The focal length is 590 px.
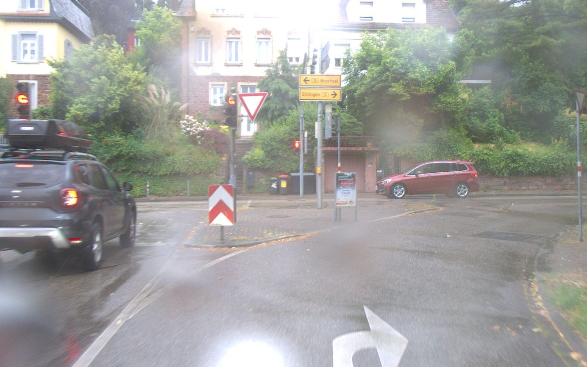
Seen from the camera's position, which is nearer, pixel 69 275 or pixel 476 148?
pixel 69 275

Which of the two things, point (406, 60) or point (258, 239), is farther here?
point (406, 60)

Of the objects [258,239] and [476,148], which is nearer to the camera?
[258,239]

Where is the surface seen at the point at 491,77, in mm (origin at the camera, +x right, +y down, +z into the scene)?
(14488, -7347, 42693)

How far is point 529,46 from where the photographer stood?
3776cm

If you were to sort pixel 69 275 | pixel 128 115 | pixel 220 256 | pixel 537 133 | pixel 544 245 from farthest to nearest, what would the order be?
pixel 537 133 → pixel 128 115 → pixel 544 245 → pixel 220 256 → pixel 69 275

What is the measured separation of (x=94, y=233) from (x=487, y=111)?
109 ft

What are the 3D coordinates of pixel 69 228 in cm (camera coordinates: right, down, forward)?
(-306, 59, 810)

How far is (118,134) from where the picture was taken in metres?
34.4

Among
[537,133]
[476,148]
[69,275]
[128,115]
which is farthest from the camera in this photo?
[537,133]

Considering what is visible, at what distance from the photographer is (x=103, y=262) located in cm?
879

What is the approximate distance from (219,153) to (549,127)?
21650mm

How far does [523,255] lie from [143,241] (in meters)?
6.89

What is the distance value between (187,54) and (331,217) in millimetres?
28004

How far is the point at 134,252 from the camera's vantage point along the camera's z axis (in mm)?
11042

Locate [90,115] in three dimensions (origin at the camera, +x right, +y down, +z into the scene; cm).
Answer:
(-1129, -362, 3283)

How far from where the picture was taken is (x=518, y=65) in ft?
140

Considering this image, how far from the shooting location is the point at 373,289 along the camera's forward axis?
717 centimetres

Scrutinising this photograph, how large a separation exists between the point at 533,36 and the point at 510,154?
9.74 metres

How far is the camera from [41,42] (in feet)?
132

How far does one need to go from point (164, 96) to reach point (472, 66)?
20.9 metres

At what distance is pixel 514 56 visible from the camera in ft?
127

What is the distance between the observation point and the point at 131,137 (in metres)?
34.9
